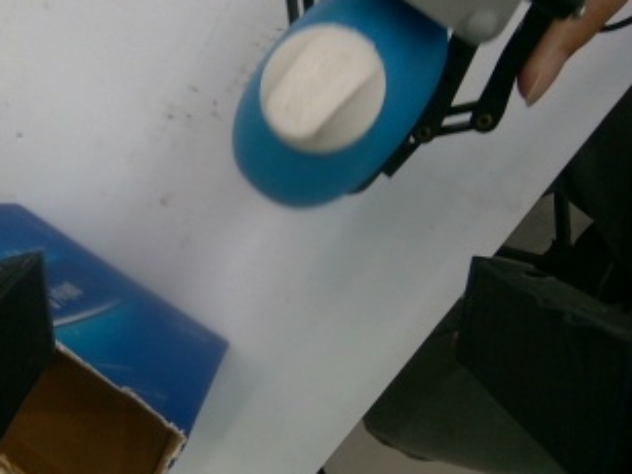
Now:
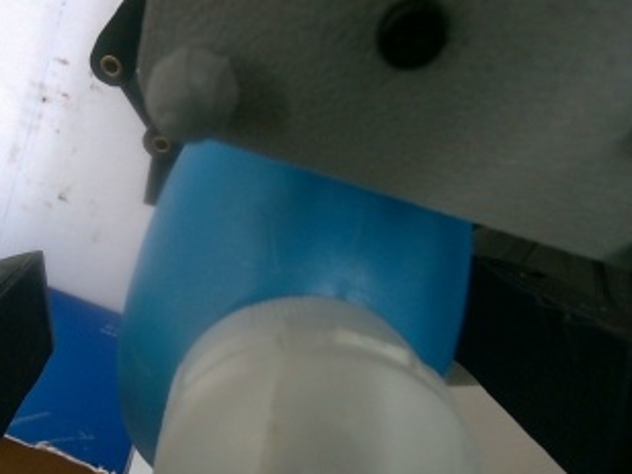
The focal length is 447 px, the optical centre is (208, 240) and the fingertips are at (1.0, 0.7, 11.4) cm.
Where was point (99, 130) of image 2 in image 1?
[210, 150]
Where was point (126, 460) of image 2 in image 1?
[192, 423]
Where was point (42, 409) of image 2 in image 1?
[125, 363]
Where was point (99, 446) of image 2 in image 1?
[170, 407]
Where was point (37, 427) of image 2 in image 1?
[123, 376]
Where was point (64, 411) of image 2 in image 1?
[143, 371]
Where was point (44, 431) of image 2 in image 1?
[127, 381]
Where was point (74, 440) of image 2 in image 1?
[151, 395]
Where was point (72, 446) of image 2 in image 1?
[150, 398]
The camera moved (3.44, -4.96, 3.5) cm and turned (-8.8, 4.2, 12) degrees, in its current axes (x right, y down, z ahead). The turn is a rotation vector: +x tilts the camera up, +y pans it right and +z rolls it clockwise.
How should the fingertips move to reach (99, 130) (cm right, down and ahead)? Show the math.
In image 1: (210, 150)
Lens distortion: small
With the camera's turn undone = (210, 150) rotated by (8.8, -4.2, -12) degrees = (150, 81)
Shift in x = 150 - 99 = 51 px
Pixels from centre = 150 - 208 = -58 px
Depth = (focal length · move right - pixels from centre · move ahead) / shift = (447 · 3.44 - (-58) · 3.5) / 51 = (1537.68 - (-203)) / 51 = 1740.68 / 51 = 34.1 cm
Right of the camera = (x - centre x) · depth / focal length = (99 - 208) · 34.1 / 447 = -8.3 cm
Down from the camera = (y - centre y) · depth / focal length = (130 - 240) · 34.1 / 447 = -8.4 cm
From the fingertips = (right, down, depth) - fingertips = (-8.3, -8.4, 34.1) - (1.0, 0.7, 11.4) = (-9.3, -9.1, 22.7) cm
If I closed now, would that point be between the fingertips? no
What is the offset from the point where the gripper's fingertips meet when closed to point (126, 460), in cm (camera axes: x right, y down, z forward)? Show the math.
In image 1: (192, 423)
Lens distortion: small
With the camera's turn undone = (192, 423) rotated by (8.8, -4.2, -12) degrees = (191, 350)
Shift in y = 350 - 460 = -110 px
Pixels from centre = 350 - 240 = 110 px
Depth = (focal length · move down - pixels from centre · move ahead) / shift = (447 · (-4.96) - 110 · 3.5) / (-110) = (-2217.12 - 385) / (-110) = -2602.12 / (-110) = 23.7 cm
Right of the camera = (x - centre x) · depth / focal length = (126 - 208) · 23.7 / 447 = -4.3 cm
Down from the camera = (y - centre y) · depth / focal length = (460 - 240) · 23.7 / 447 = 11.7 cm
From the fingertips = (right, down, depth) - fingertips = (-4.3, 11.7, 23.7) - (1.0, 0.7, 11.4) = (-5.3, 11.0, 12.3) cm
If I closed now, would that point be between the fingertips? no
